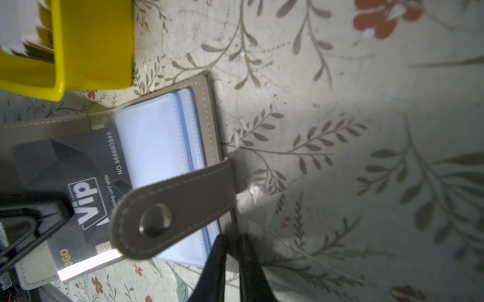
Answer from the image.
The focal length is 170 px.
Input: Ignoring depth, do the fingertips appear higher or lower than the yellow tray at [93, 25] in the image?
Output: lower
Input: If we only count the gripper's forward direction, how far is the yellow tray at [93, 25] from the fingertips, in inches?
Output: 1.5
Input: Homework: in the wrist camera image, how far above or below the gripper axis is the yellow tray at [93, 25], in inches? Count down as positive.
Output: -3.9
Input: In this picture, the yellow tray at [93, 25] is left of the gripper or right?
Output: left
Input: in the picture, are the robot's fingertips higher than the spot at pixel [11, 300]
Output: yes
